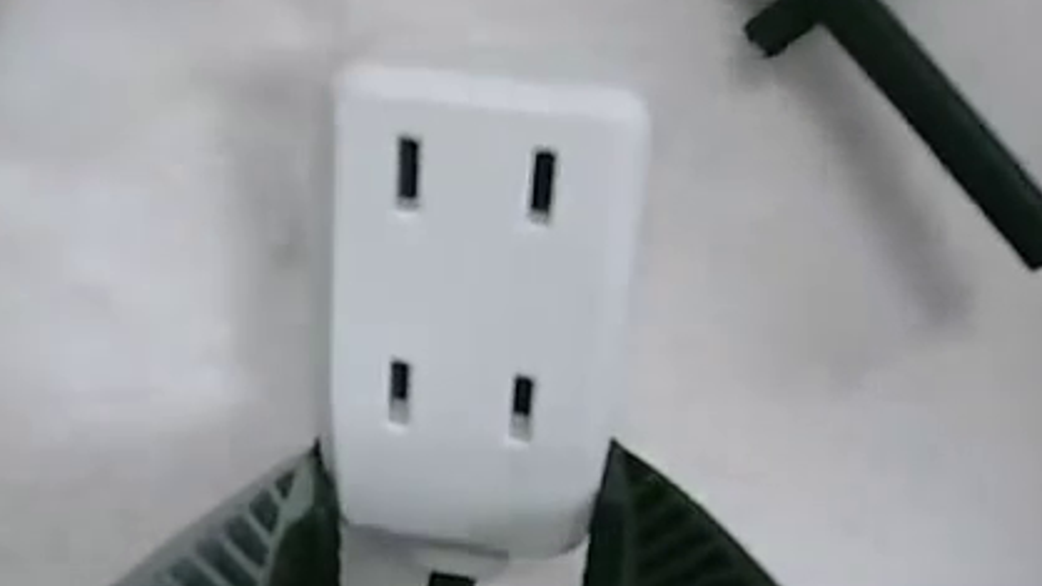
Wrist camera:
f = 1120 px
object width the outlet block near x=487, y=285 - 1.1 inches
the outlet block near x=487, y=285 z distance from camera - 4.0 inches
